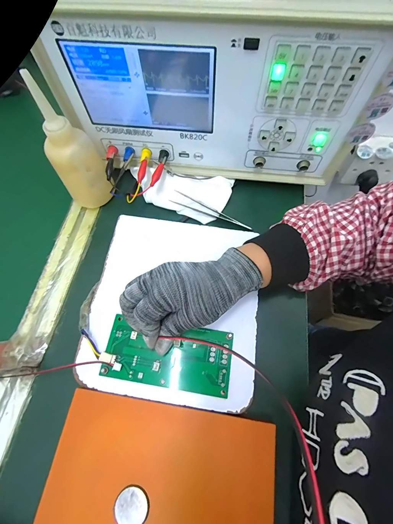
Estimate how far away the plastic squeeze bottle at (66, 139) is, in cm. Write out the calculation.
Edge pixels: (20, 69), (105, 204)
Physical size ≈ 19.7 cm
Size in pixels = √((105 − 20)² + (204 − 69)²) = 160 px
Focal length ≈ 250 px
Distance = focal length × physical size / size in pixels = 250 × 19.7 / 160 = 30.8 cm
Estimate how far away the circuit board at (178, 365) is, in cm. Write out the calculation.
Edge pixels: (106, 345), (230, 367)
Physical size ≈ 13.5 cm
Size in pixels = √((230 − 106)² + (367 − 345)²) = 126 px
Distance = focal length × physical size / size in pixels = 250 × 13.5 / 126 = 26.8 cm
